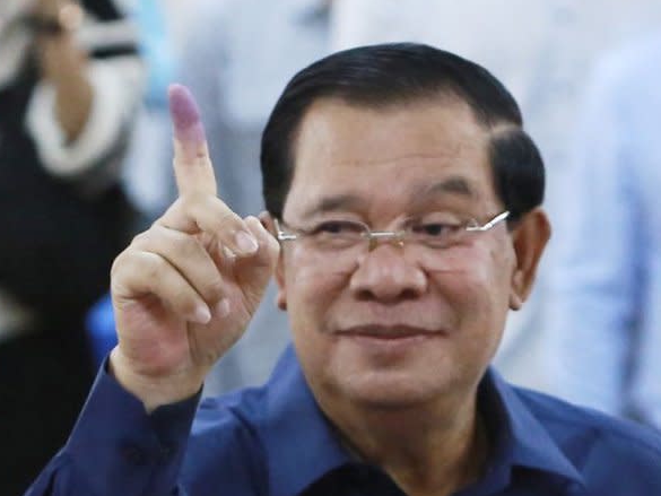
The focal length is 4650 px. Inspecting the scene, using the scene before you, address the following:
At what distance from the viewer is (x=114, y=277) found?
4850mm

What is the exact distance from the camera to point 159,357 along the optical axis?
492 centimetres

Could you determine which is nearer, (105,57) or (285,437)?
(285,437)

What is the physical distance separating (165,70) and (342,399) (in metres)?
4.36

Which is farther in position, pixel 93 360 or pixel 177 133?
pixel 93 360

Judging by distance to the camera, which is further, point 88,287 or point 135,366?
point 88,287

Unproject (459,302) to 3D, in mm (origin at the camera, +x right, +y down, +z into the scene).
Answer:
(153, 64, 5522)

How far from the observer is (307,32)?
884 cm

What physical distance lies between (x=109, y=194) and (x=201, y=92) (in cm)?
51

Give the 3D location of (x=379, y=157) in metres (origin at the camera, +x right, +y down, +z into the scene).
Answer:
(0.06, -0.11, 5.47)

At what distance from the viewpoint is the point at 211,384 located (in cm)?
892

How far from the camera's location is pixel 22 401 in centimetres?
929

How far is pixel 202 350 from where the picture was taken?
16.3ft

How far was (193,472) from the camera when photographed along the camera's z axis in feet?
17.8

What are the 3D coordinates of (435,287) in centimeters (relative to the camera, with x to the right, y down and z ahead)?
(12, 5, 551)

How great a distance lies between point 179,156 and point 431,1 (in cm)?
364

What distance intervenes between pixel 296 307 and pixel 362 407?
15 centimetres

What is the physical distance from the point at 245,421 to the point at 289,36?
10.7ft

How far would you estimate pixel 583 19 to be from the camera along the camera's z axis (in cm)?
884

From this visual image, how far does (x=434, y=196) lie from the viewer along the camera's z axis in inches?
216

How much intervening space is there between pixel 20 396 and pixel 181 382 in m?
4.35
